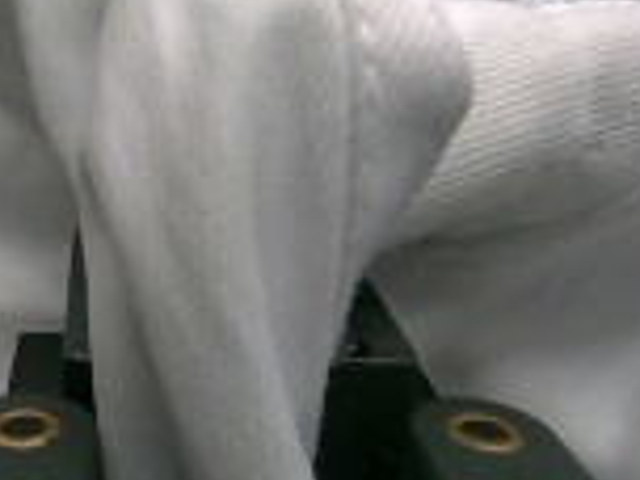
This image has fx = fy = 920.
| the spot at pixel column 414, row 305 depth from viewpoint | 5.0 in |
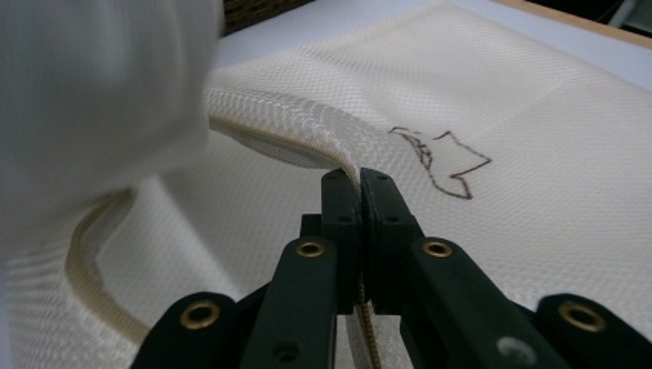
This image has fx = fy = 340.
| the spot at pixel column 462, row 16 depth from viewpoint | 12.8 in |
